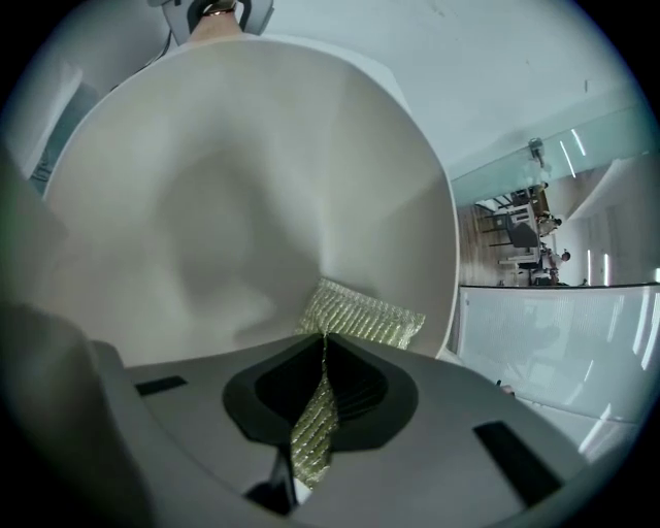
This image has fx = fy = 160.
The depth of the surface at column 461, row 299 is 144.5 cm.
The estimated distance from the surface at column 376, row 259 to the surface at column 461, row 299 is 204.8 cm.
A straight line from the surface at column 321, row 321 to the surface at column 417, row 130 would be 18.3 cm long.
